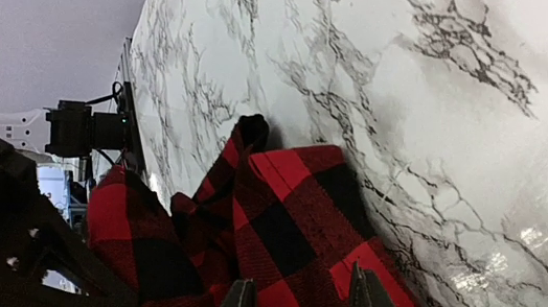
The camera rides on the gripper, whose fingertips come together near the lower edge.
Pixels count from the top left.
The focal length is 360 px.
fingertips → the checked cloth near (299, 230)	7.1 centimeters.
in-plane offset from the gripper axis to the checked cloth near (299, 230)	Right by 0.4 centimeters; down by 3.4 centimeters.
